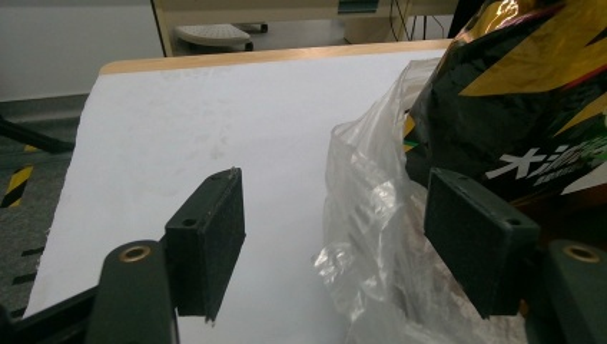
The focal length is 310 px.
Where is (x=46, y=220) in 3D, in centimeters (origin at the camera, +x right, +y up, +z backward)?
(-77.2, -14.7, -92.7)

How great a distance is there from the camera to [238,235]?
0.315ft

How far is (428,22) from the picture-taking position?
1.704 m

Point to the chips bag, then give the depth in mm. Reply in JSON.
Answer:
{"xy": [516, 108], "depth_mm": 117}

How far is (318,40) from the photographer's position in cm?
200.2

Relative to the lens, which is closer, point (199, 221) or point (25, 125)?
point (199, 221)

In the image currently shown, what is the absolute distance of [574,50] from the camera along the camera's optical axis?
0.324 ft

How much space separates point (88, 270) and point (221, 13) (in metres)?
1.346

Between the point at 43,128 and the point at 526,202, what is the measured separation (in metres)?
1.549

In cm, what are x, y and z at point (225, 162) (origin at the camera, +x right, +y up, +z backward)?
(-6.9, 0.8, -27.8)

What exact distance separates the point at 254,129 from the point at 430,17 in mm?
1751

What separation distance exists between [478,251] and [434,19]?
6.445ft

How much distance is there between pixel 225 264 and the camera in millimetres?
83

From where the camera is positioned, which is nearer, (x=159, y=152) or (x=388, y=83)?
(x=159, y=152)

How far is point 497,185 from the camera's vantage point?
141mm

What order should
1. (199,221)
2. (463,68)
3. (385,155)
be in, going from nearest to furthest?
(199,221) → (463,68) → (385,155)

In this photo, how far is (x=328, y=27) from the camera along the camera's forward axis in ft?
7.171

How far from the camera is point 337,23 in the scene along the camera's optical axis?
2259 mm
